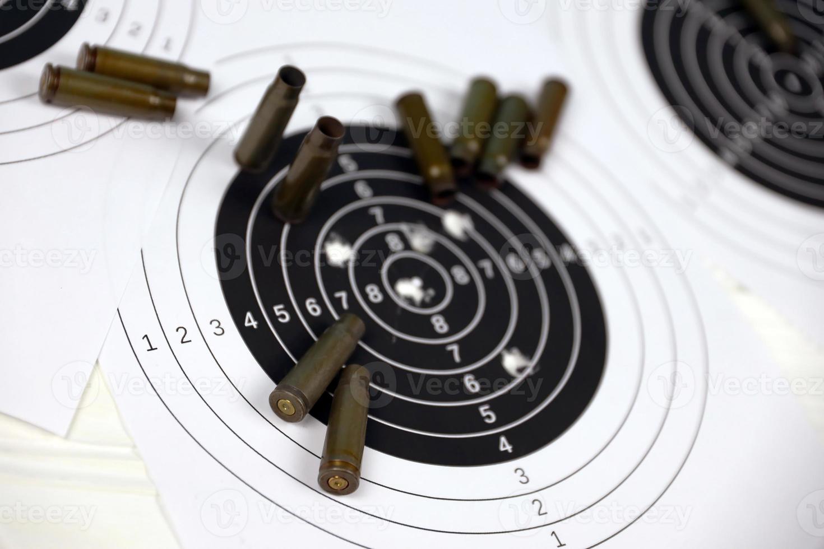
Give the depth of the green-tinted cartridge case at pixel (105, 93) relative to the camera. Give it in centimetres. Reply in plain English.
Answer: Its depth is about 28.1 centimeters.
In three-dimensional space, how far apart are the spot at (739, 405) and the green-tinted cartridge case at pixel (105, 93) in centimetres? Reply in plain English.
Answer: They're about 20.4 centimeters apart.
60 centimeters — is the spot at (124, 433) closer than that to the camera? (Y/N)
Answer: Y
I want to know how far the spot at (651, 466) is from the camera. Give it in centimetres. Reply in plain English.
Answer: 28.0 centimeters from the camera.
Camera-to-spot at (350, 49) range in centimetres? Reply in plain English.
Answer: 33.4 centimeters from the camera.
Does the spot at (739, 405) sit beyond the 10 centimeters mark from the camera? (Y/N)
Answer: Y
